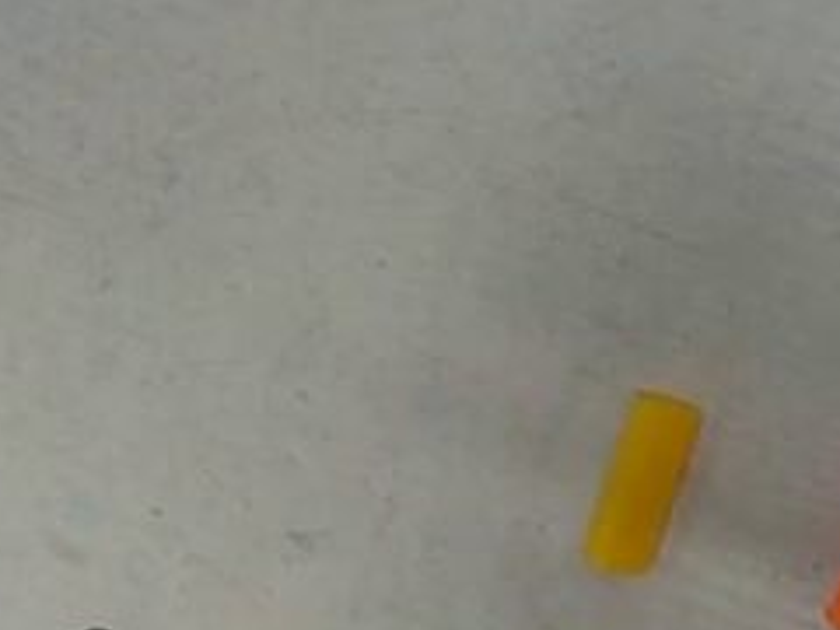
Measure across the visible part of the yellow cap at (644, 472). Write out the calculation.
Physical size ≈ 3.3 cm
Endpoints: (610, 576), (670, 397)
Apparent size = sqrt((670 - 610)^2 + (576 - 397)^2) = 189 px
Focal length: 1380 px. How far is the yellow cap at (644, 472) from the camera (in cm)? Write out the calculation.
Depth = focal length * physical size / apparent size = 1380 * 3.3 / 189 = 24.1 cm
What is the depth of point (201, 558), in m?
0.283
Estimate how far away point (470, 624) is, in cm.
25.8
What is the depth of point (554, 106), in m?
0.236
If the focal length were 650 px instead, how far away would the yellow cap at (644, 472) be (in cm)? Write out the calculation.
Depth = focal length * physical size / apparent size = 650 * 3.3 / 189 = 11.3 cm
